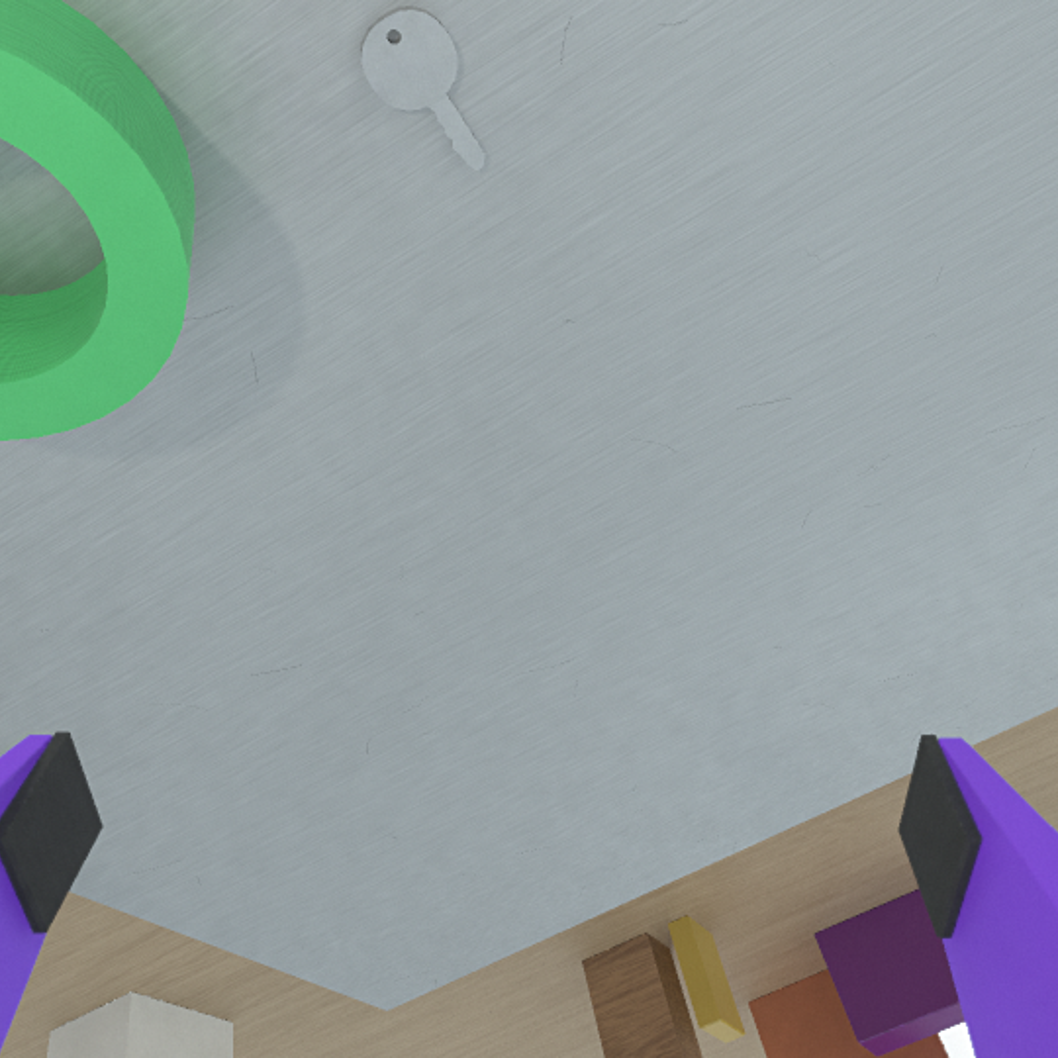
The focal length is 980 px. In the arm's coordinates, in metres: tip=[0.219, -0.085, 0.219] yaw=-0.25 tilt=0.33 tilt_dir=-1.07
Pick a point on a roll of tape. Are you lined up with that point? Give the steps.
Roll of tape: pixel (108, 165)
Where the gripper would land: (360, 99)
Offset right in the picture ~ -0.064 m
Offset up in the picture ~ 0.007 m (measured in the arm's xy plane; from this camera angle, the point appears below the landing spot)
Picture right, in the arm's axes = (cos(yaw), sin(yaw)) = (cos(-0.25), sin(-0.25)) = (0.969, -0.247)
Picture up, in the arm's axes = (-sin(yaw), cos(yaw)) = (0.247, 0.969)
Move = offset right * picture right + offset up * picture up = -0.064 * (0.969, -0.247) + 0.007 * (0.247, 0.969) = (-0.060, 0.023) m
New position = tip + move = (0.219, -0.085) + (-0.060, 0.023) = (0.159, -0.062) m
Distance to move = sqrt((-0.060)**2 + 0.023**2) = 0.064 m
Lined up (within 0.02 m)? 0.064 >= 0.02, so no
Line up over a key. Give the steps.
Key: pixel (418, 71)
Where the gripper would land: (360, 99)
Offset right in the picture ~ 0.018 m
Offset up in the picture ~ 0.008 m
Picture right, in the arm's axes = (cos(yaw), sin(yaw)) = (cos(-0.25), sin(-0.25)) = (0.969, -0.247)
Picture up, in the arm's axes = (-sin(yaw), cos(yaw)) = (0.247, 0.969)
Move = offset right * picture right + offset up * picture up = 0.018 * (0.969, -0.247) + 0.008 * (0.247, 0.969) = (0.019, 0.003) m
New position = tip + move = (0.219, -0.085) + (0.019, 0.003) = (0.238, -0.082) m
Distance to move = sqrt(0.019**2 + 0.003**2) = 0.019 m
Lined up already (within 0.02 m)? 0.019 < 0.02, so yes
